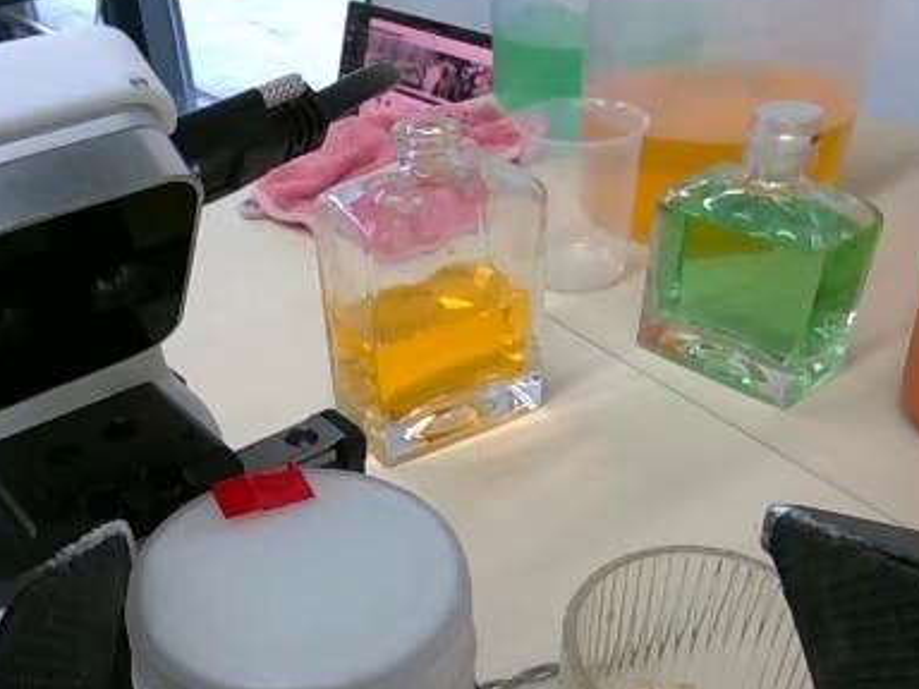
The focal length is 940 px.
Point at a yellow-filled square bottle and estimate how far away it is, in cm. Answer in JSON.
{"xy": [431, 242], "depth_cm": 40.1}
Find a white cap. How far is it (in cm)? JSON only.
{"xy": [302, 635], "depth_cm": 10.3}
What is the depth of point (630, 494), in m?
0.415
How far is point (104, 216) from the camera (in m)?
0.120
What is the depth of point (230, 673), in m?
0.098
